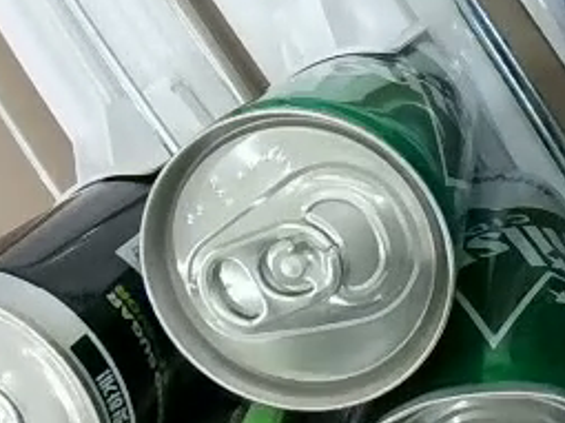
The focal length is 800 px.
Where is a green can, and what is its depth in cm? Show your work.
Position in the image: (300, 231)
Edges: (142, 230), (457, 230)
Size in pixels = 457 − 142 = 315 px
Physical size ≈ 5.1 cm
Depth = focal length × physical size / size in pixels = 800 × 5.1 / 315 = 13.0 cm
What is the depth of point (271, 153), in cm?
12.1
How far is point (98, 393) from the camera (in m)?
0.132
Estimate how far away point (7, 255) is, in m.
0.144
